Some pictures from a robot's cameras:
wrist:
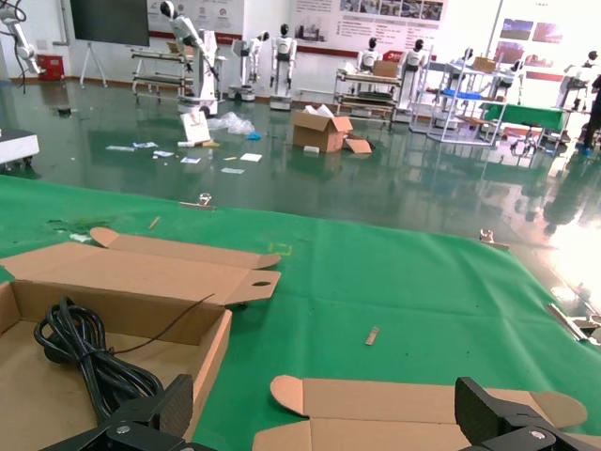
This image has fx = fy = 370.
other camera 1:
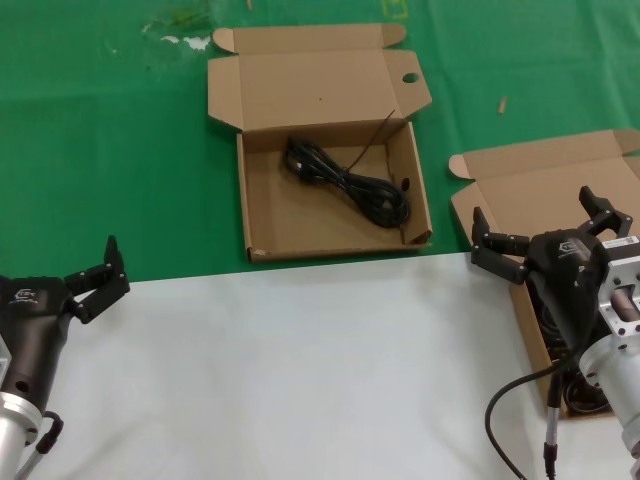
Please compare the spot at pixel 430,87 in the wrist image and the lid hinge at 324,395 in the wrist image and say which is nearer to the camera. lid hinge at 324,395 in the wrist image
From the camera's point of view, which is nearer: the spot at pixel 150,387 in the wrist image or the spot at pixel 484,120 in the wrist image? spot at pixel 150,387 in the wrist image
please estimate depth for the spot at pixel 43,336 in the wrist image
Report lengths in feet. 1.2
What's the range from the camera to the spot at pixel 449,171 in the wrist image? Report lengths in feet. 13.7
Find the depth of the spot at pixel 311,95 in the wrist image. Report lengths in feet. 21.0
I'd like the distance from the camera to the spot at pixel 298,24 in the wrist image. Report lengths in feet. 19.9
